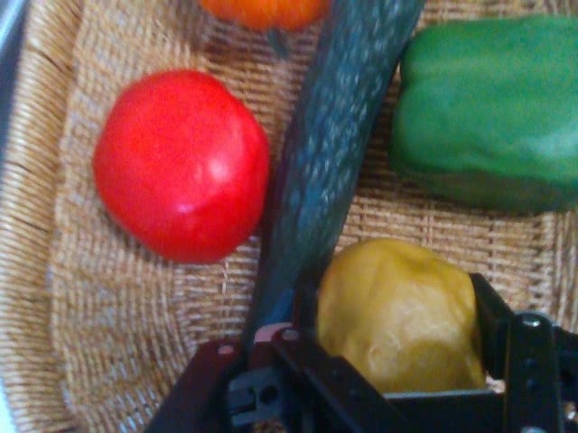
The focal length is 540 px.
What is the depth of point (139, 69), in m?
0.27
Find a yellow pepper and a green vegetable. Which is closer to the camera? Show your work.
Yellow pepper: at (426, 308), depth: about 15.7 cm
Green vegetable: at (484, 135), depth: about 19.1 cm
Depths: 15.7 < 19.1
Answer: yellow pepper
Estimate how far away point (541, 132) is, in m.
0.18
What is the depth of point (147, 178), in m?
0.20
